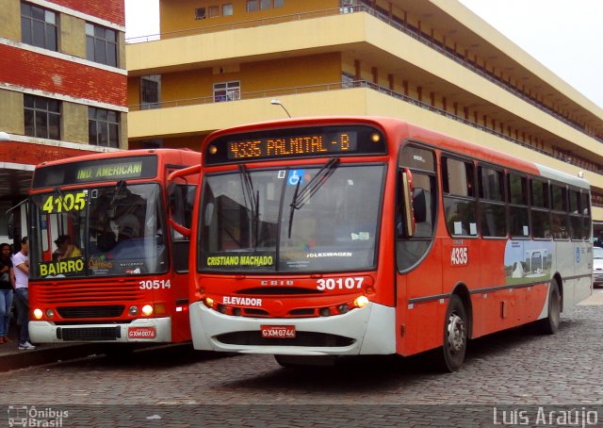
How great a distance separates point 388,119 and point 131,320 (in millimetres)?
4718

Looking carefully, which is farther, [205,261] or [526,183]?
[526,183]

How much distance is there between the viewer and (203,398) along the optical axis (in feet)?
32.5

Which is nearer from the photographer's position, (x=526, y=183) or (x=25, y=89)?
(x=526, y=183)

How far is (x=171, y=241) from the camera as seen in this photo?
1280 centimetres

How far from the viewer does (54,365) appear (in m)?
14.2

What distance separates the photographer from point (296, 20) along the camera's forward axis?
41.6m

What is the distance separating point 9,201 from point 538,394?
24.1 meters

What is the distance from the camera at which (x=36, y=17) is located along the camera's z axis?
2841cm

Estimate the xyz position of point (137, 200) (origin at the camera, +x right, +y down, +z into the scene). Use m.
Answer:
(-2.25, -0.19, 12.81)

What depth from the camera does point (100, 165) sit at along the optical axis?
43.3 ft

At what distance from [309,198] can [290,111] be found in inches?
1204

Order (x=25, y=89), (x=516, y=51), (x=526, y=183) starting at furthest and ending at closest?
1. (x=516, y=51)
2. (x=25, y=89)
3. (x=526, y=183)

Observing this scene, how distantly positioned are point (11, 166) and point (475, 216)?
1608 centimetres

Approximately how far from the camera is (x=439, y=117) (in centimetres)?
4388

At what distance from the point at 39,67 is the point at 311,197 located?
20484 millimetres

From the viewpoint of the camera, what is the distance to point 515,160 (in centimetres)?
1479

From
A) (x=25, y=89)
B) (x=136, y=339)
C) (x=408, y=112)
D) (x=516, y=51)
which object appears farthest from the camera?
(x=516, y=51)

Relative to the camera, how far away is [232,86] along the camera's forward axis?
147ft

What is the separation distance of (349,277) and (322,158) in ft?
4.48

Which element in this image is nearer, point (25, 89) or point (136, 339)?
point (136, 339)

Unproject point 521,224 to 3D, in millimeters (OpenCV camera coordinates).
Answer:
(3478, 171, 14820)

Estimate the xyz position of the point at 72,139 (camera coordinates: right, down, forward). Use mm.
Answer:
(-7330, -2393, 29953)
